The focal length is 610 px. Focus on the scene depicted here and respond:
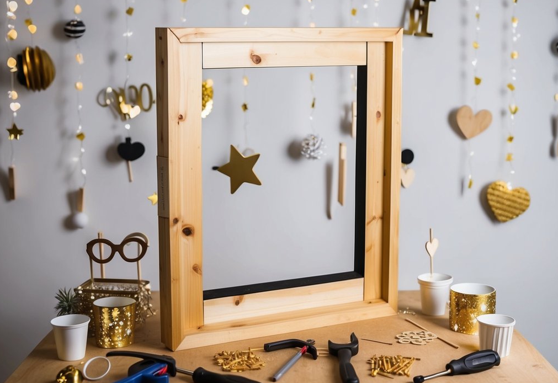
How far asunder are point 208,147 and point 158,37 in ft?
2.00

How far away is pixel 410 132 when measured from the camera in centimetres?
190

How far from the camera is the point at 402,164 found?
6.37 ft

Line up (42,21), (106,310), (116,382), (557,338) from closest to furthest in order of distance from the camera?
(116,382)
(106,310)
(42,21)
(557,338)

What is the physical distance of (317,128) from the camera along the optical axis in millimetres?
1858

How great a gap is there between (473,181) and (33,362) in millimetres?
1386

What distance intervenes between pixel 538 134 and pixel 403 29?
0.56 metres

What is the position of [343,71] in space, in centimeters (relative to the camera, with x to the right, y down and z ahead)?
(19, -36, 185)

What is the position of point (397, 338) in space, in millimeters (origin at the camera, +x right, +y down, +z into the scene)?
(252, 311, 1300)

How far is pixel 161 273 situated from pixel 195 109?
1.10ft

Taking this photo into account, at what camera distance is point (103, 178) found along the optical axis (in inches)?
70.7

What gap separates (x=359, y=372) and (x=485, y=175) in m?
1.04

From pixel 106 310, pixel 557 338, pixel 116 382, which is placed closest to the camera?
pixel 116 382

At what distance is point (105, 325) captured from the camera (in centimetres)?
123

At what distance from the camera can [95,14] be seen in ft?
5.75

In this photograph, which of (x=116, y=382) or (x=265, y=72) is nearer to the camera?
(x=116, y=382)

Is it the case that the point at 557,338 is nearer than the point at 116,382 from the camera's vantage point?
No

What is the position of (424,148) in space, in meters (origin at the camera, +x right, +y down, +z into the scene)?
(0.45, -0.14, 1.92)

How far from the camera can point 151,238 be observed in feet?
6.03

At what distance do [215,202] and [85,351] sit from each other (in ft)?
1.68

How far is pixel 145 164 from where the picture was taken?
181 cm

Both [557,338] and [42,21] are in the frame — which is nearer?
[42,21]

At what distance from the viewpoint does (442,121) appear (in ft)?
6.28
